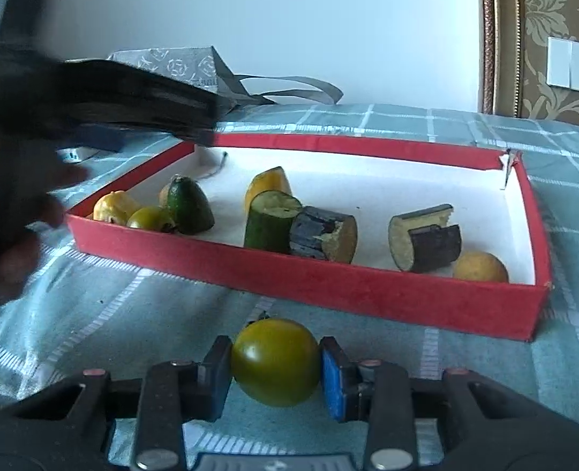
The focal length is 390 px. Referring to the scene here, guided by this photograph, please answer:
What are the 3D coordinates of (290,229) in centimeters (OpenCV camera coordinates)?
(0.0, -0.4, 23.3)

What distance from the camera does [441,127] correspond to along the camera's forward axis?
50.2 cm

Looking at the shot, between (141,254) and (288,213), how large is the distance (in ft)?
0.322

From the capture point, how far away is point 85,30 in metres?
0.852

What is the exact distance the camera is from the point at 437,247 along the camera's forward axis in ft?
0.699

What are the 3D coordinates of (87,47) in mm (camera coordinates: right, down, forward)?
(-526, -503, 875)

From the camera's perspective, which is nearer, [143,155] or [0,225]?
[0,225]

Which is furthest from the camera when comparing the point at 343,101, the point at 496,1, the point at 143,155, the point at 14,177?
the point at 343,101

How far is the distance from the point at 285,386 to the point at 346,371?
3.0cm

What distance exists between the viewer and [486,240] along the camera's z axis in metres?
0.252

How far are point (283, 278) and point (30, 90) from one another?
15.0 cm

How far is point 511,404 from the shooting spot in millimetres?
69

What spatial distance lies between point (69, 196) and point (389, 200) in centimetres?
32.3

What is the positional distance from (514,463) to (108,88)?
18.2 centimetres

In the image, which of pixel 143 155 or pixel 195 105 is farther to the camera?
pixel 143 155

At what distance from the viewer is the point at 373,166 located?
348mm

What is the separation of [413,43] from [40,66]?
706 mm

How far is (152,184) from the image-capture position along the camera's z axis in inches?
13.81

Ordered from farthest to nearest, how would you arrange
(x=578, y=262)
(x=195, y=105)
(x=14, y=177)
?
(x=578, y=262) → (x=195, y=105) → (x=14, y=177)

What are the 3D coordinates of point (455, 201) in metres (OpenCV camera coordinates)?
(0.132, -0.028, 0.299)

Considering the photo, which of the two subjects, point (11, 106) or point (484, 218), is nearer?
point (11, 106)

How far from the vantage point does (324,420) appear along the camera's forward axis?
148mm

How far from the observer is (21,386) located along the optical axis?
16.4 cm
